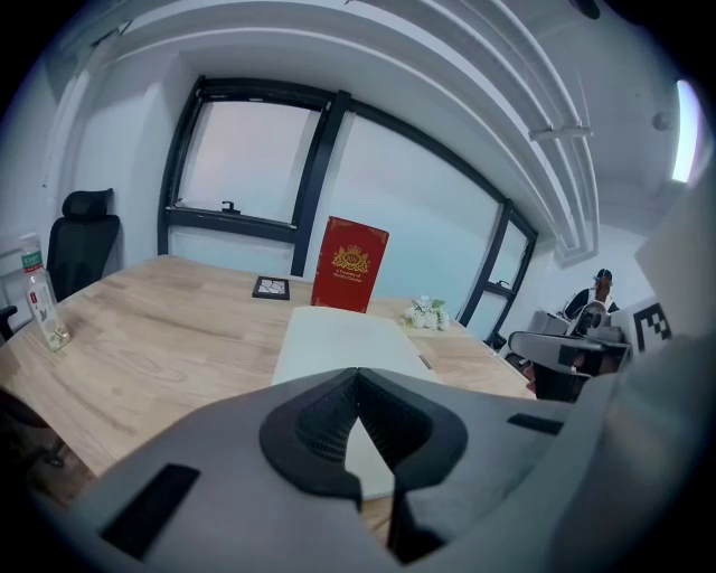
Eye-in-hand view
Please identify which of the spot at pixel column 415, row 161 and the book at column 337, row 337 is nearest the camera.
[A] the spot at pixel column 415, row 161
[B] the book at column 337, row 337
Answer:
B
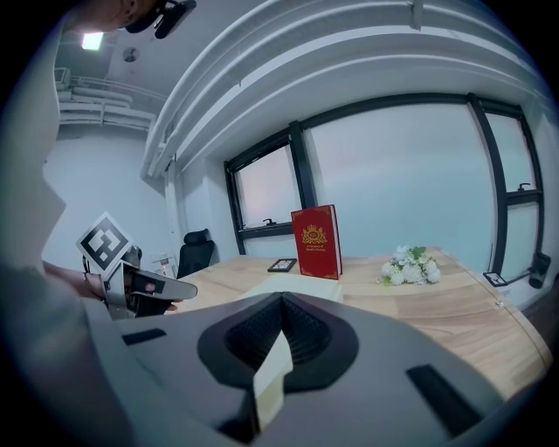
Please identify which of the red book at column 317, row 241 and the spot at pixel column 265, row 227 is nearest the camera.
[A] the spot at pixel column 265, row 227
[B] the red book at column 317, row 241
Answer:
B
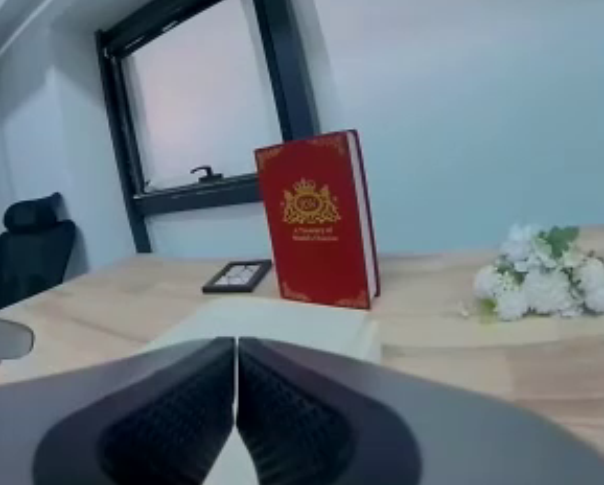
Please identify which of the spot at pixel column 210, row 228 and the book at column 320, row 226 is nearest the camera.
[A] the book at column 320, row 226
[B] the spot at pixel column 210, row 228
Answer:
A
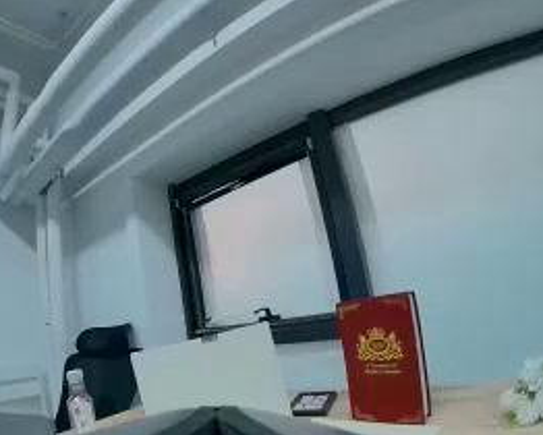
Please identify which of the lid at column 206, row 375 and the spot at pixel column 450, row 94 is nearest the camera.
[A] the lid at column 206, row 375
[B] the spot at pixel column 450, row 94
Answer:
A
